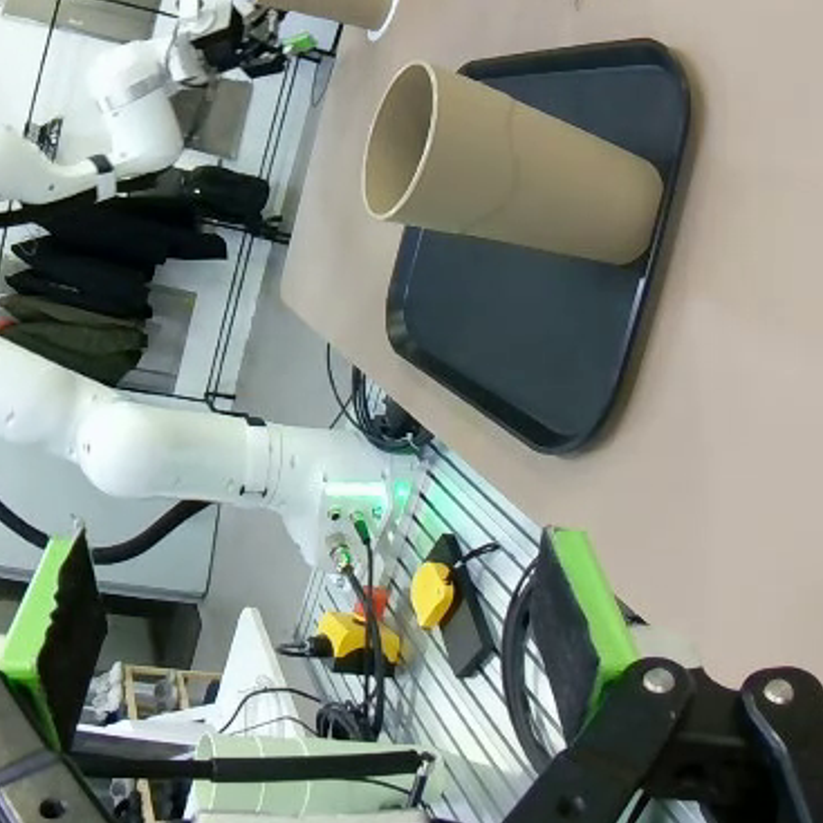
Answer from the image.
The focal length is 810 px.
Is the cup slimmer than 4 cm? Reply YES or NO. -> NO.
Going from the tray located at (528, 333) to the cup located at (463, 158), what are the camera-frame left/right, up/down and forward/back distances? Report lengths in centimetres. Roughly is fine. Count right and up and forward as positive. -> [-8, +9, -17]
